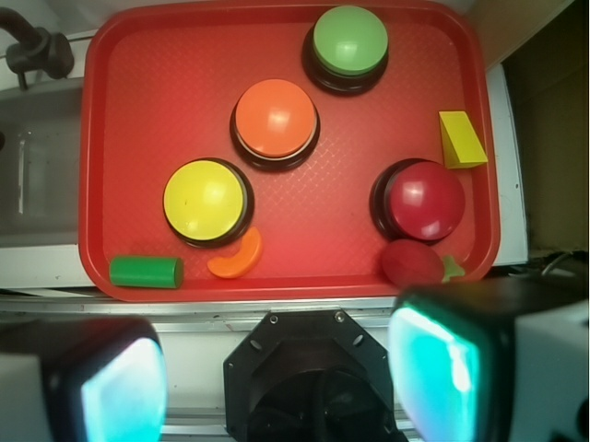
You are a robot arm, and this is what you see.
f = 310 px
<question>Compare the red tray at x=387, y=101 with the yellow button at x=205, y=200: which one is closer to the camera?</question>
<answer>The yellow button.</answer>
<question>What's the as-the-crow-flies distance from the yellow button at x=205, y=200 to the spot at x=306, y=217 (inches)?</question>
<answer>4 inches.</answer>
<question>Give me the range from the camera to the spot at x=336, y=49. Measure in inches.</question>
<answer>11 inches.</answer>
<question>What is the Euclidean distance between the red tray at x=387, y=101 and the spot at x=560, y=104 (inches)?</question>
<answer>7 inches.</answer>
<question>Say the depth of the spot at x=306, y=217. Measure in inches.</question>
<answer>11 inches.</answer>
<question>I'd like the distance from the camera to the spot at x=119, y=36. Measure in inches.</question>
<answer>12 inches.</answer>
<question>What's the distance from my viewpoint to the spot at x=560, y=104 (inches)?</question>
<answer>11 inches.</answer>
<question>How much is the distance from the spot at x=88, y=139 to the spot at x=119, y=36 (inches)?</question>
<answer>5 inches.</answer>
